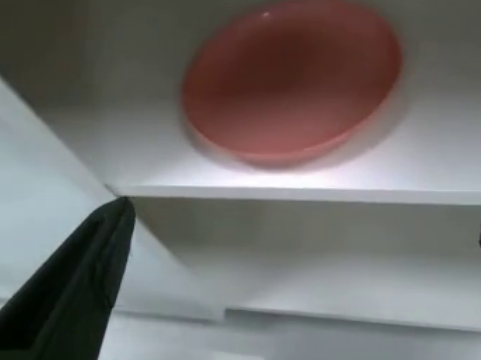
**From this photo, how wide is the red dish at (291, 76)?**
My estimate is 15.4 cm.

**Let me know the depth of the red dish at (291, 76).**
Maybe 32.8 cm.

